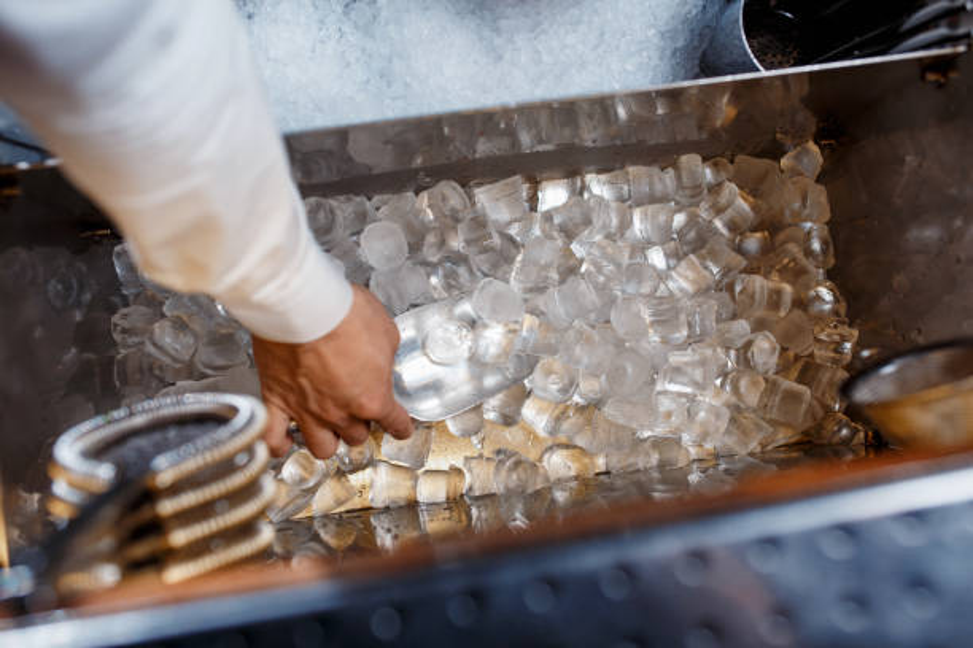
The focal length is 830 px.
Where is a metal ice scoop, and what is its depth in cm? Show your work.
Position in the image: (441, 377)
Endpoints: (412, 310), (465, 410)
Apparent span = √((465 − 412)² + (410 − 310)²) = 113 px
Actual span ≈ 8.0 cm
Depth = focal length × actual span / apparent span = 830 × 8.0 / 113 = 58.8 cm
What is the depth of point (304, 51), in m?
0.579
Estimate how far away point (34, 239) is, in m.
0.526
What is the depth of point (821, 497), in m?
0.340
